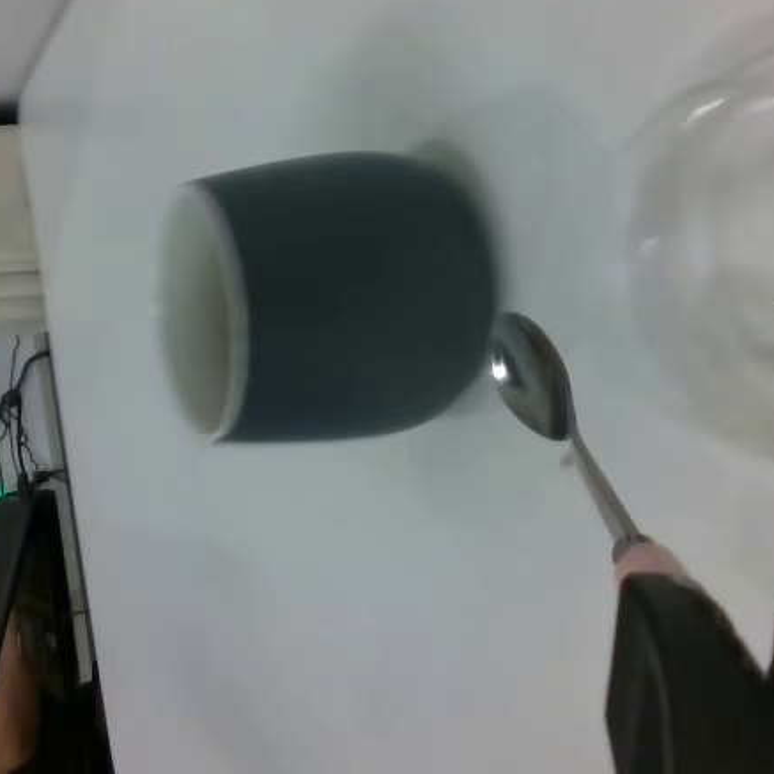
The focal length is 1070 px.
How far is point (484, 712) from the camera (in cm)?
37.2
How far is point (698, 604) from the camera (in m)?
0.114
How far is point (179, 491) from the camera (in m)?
0.649
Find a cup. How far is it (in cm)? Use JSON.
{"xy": [328, 278], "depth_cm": 30.5}
